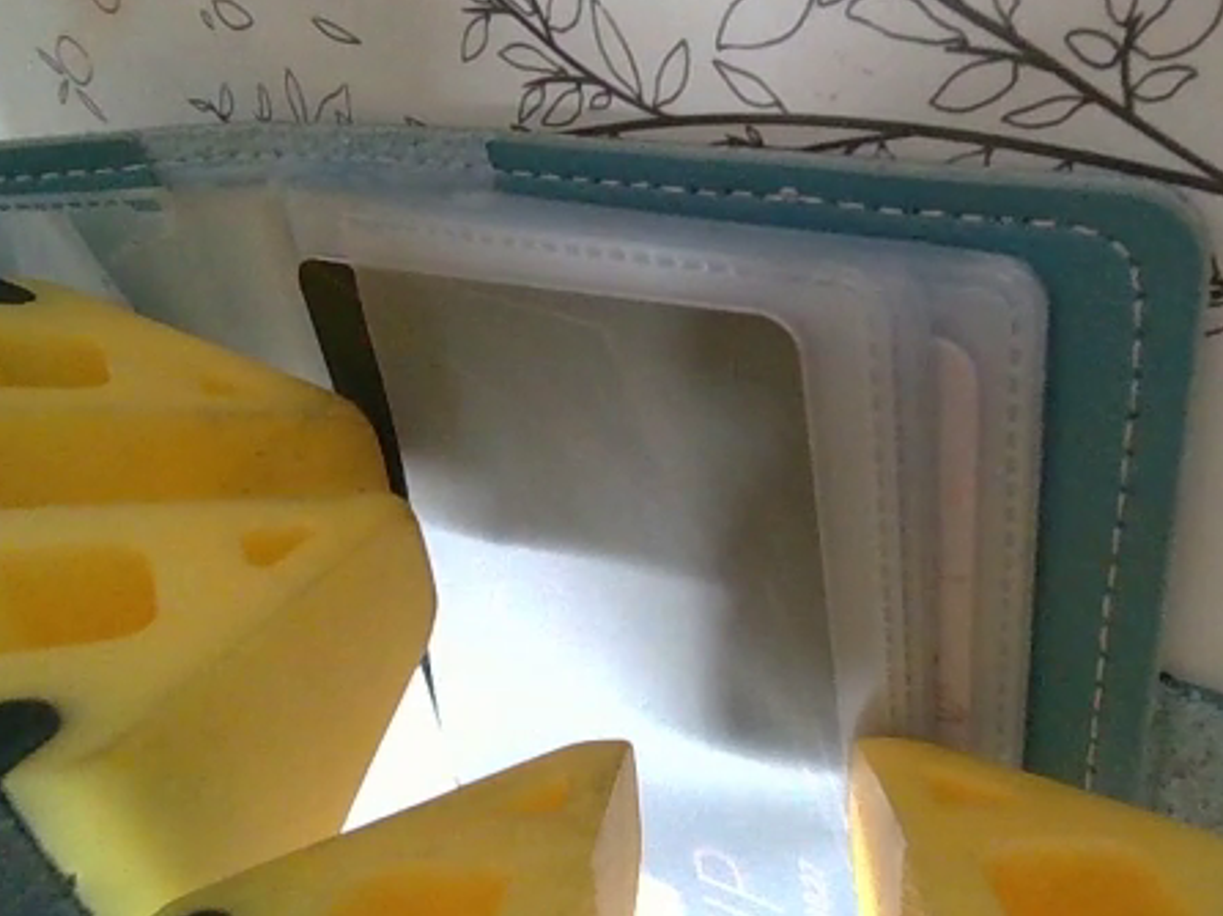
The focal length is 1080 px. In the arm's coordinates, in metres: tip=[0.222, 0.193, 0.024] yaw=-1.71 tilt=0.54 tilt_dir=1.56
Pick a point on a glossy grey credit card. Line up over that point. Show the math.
Glossy grey credit card: pixel (645, 544)
Where the gripper would land: (789, 727)
Gap right in the picture: about -0.013 m
Gap up in the picture: about 0.016 m
Picture right, in the arm's axes = (cos(yaw), sin(yaw)) = (cos(-1.71), sin(-1.71)) = (-0.139, -0.990)
Picture up, in the arm's axes = (-sin(yaw), cos(yaw)) = (0.990, -0.139)
Move = gap right * picture right + gap up * picture up = -0.013 * (-0.139, -0.990) + 0.016 * (0.990, -0.139) = (0.018, 0.011) m
Goal = tip + move = (0.222, 0.193) + (0.018, 0.011) = (0.240, 0.204) m
Distance to move = sqrt(0.018^2 + 0.011^2) = 0.021 m
Lined up before the move (within 0.02 m)? 0.021 >= 0.02, so no
